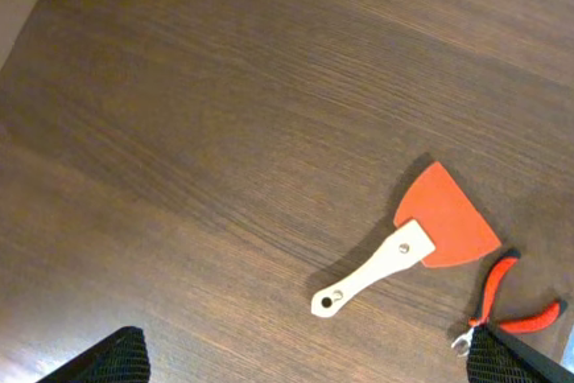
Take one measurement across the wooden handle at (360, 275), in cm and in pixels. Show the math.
Real size ≈ 13.0 cm
Edge pixels: (311, 309), (425, 233)
Apparent size = sqrt((425 - 311)^2 + (309 - 233)^2) = 137 px
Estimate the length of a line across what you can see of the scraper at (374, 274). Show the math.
Real size ≈ 17.8 cm
Edge pixels: (321, 316), (469, 202)
Apparent size = sqrt((469 - 321)^2 + (316 - 202)^2) = 187 px
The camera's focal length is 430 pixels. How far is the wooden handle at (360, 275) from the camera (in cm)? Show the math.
Depth = focal length * real size / apparent size = 430 * 13.0 / 137 = 40.8 cm
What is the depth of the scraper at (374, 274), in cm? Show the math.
Depth = focal length * real size / apparent size = 430 * 17.8 / 187 = 40.9 cm
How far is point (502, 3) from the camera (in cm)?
45.4
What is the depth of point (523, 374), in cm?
7.3
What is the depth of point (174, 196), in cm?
44.4
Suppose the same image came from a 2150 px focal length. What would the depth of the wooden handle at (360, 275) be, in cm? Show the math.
Depth = focal length * real size / apparent size = 2150 * 13.0 / 137 = 204.0 cm
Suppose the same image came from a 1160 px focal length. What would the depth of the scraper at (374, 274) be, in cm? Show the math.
Depth = focal length * real size / apparent size = 1160 * 17.8 / 187 = 110.4 cm
